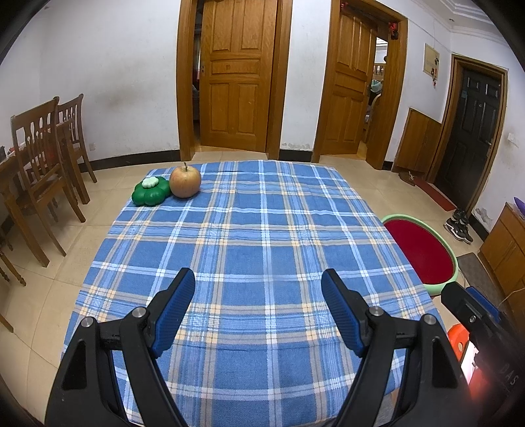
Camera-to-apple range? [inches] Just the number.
14.6

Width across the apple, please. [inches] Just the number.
2.7

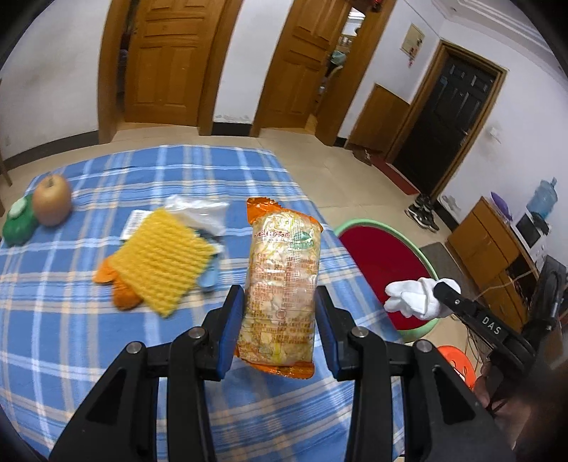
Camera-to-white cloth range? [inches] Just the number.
7.4

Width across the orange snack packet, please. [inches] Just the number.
1.4

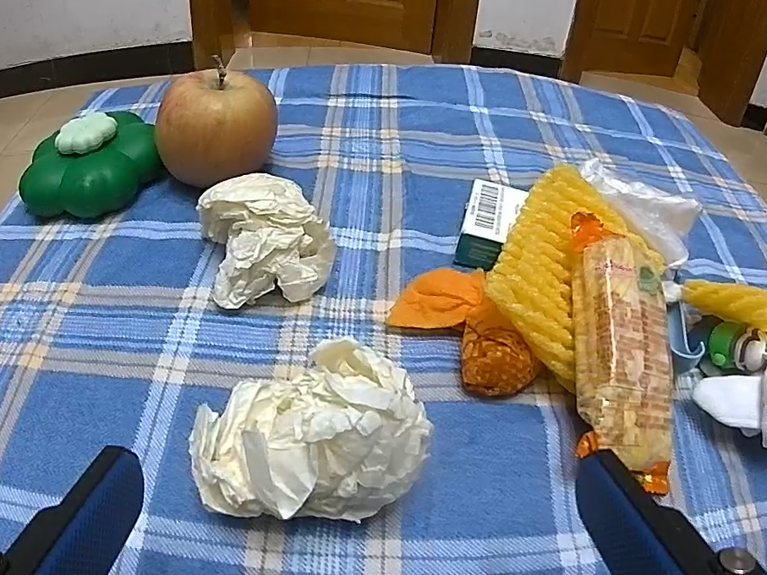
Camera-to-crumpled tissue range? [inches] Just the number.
5.0

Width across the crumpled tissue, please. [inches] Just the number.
1.8

